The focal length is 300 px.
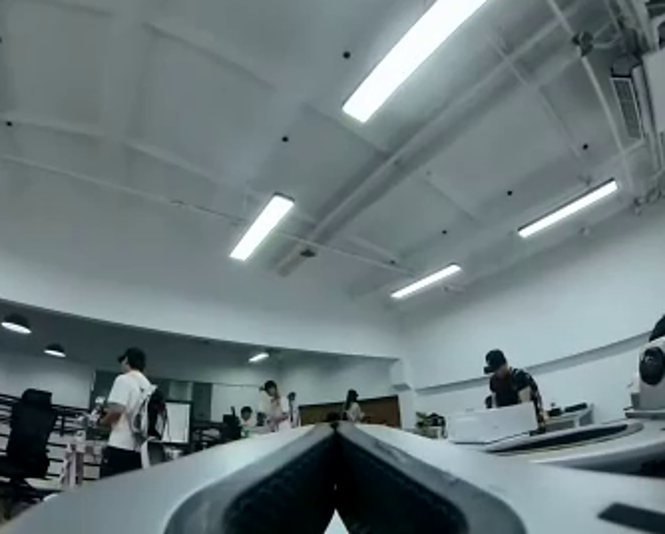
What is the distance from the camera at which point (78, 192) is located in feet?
10.72

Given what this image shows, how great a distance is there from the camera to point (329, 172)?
3.32 m

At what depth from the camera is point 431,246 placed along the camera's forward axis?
445.0 cm

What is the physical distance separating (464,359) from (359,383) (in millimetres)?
2233

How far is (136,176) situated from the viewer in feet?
10.48

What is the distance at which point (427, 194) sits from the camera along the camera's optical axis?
11.612 ft

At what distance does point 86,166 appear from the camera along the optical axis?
294.0 centimetres

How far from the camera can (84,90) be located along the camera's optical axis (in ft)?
7.04

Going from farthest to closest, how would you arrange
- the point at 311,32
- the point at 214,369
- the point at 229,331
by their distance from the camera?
the point at 214,369 > the point at 229,331 > the point at 311,32

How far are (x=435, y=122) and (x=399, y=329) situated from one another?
14.696ft

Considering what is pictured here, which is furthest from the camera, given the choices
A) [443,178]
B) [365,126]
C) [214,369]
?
[214,369]

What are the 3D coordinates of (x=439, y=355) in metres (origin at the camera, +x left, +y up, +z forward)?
(-1.949, -1.609, 5.182)

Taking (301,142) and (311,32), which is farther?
(301,142)

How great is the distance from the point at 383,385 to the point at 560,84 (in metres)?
5.56

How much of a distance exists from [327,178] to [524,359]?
3.90 m

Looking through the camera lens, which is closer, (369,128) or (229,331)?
(369,128)

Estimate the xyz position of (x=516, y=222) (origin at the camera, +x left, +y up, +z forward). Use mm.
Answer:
(-2441, 610, 3634)

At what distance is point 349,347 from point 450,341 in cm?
182.1

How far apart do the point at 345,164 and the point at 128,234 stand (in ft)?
9.98

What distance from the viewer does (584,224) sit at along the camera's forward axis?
3477 mm

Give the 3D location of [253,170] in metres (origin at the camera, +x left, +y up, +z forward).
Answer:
(0.885, 1.100, 3.266)

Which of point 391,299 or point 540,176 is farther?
point 391,299

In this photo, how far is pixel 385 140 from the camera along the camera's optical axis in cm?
288.2
